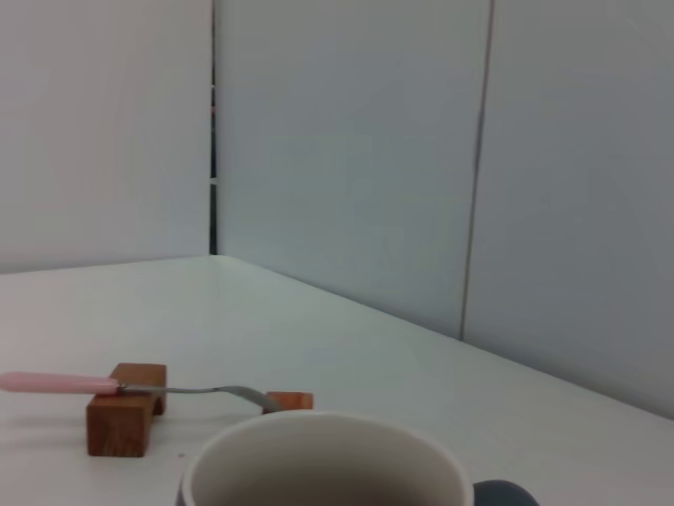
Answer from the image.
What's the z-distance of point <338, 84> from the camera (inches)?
25.7in
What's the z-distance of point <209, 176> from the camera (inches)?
32.5in
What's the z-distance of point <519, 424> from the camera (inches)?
16.5in
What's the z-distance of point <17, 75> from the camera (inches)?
26.7in
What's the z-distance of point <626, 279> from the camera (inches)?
18.2in
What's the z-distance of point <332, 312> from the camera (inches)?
25.0in
